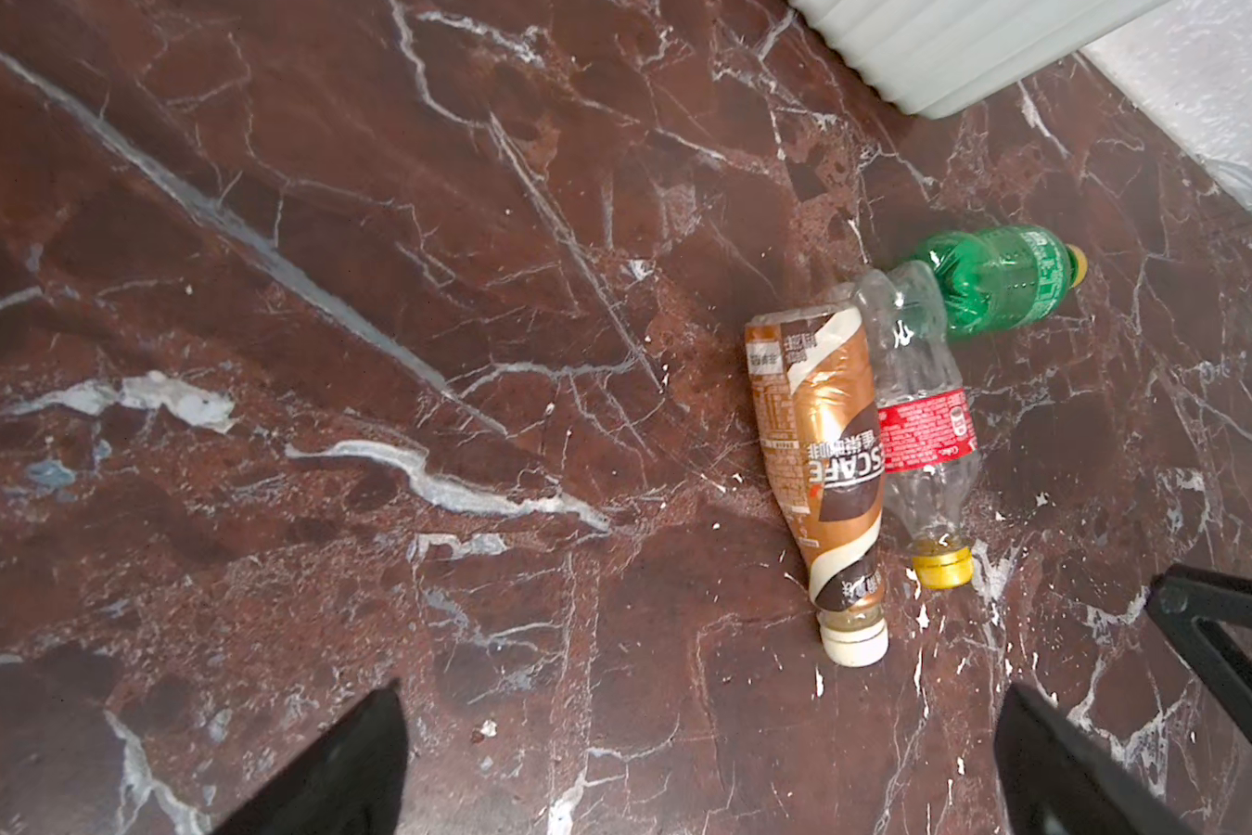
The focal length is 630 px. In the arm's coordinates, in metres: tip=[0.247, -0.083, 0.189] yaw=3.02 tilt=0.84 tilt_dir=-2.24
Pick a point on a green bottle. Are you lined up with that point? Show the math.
Green bottle: at (1009, 273)
Where the gripper would land, going straight down: (460, 605)
Offset right in the image ≈ 0.278 m
Offset up in the image ≈ 0.160 m
Image right, in the arm's axes = (cos(yaw), sin(yaw)) = (cos(3.02), sin(3.02)) = (-0.993, 0.121)
Image up, in the arm's axes = (-sin(yaw), cos(yaw)) = (-0.121, -0.993)
Move = offset right * image right + offset up * image up = 0.278 * (-0.993, 0.121) + 0.160 * (-0.121, -0.993) = (-0.295, -0.125) m
New position = tip + move = (0.247, -0.083) + (-0.295, -0.125) = (-0.048, -0.208) m
Length of the move = sqrt((-0.295)^2 + (-0.125)^2) = 0.320 m
Lined up (within 0.02 m)? 0.320 >= 0.02, so no
